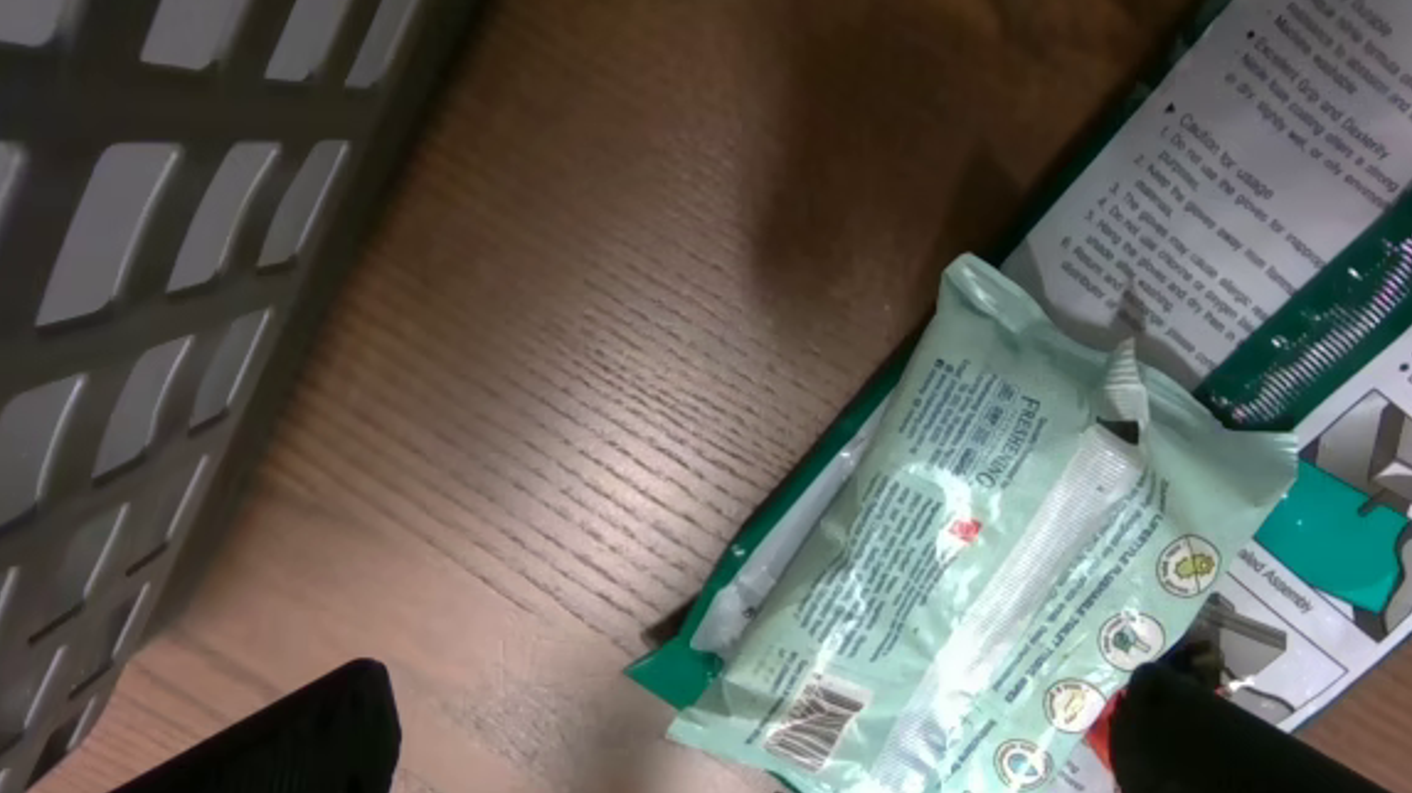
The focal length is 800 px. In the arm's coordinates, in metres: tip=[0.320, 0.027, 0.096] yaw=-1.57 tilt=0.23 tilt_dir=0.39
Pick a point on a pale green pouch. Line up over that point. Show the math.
Pale green pouch: at (1050, 501)
Spot straight below the gripper: (783, 454)
Offset right in the picture: about 0.055 m
Offset up in the picture: about 0.003 m
Picture right, in the arm's axes = (cos(yaw), sin(yaw)) = (cos(-1.57), sin(-1.57)) = (0.001, -1.000)
Picture up, in the arm's axes = (-sin(yaw), cos(yaw)) = (1.000, 0.001)
Move = offset right * picture right + offset up * picture up = 0.055 * (0.001, -1.000) + 0.003 * (1.000, 0.001) = (0.003, -0.055) m
Goal = tip + move = (0.320, 0.027) + (0.003, -0.055) = (0.323, -0.028) m
Length of the move = sqrt(0.003^2 + (-0.055)^2) = 0.055 m
Lined up before the move (within 0.02 m)? 0.055 >= 0.02, so no
